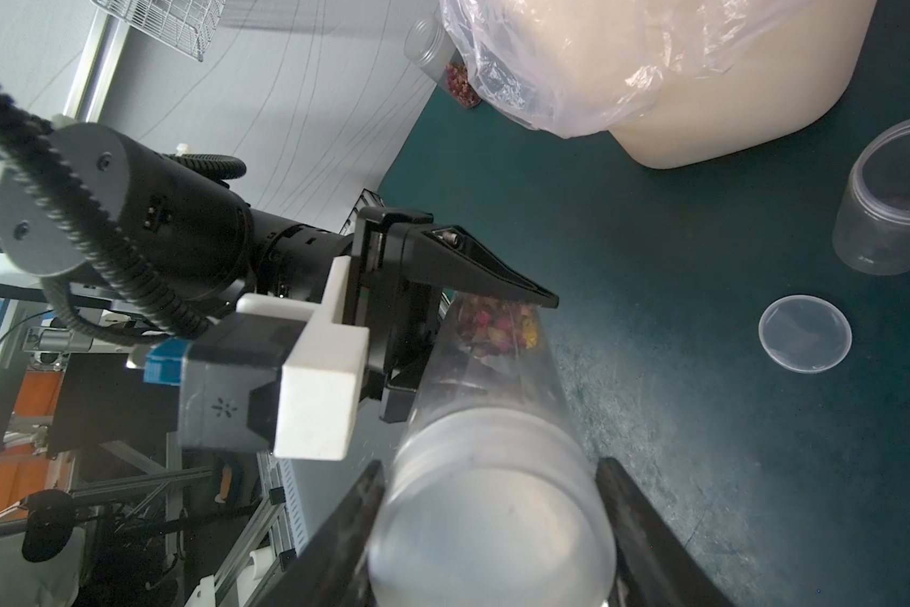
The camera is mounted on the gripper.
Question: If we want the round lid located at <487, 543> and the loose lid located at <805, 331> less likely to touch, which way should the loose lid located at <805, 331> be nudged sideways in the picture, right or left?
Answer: Right

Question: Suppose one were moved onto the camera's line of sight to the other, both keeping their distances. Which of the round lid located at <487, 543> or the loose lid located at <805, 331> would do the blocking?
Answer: The round lid

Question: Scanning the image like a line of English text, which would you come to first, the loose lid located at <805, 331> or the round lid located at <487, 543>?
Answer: The round lid

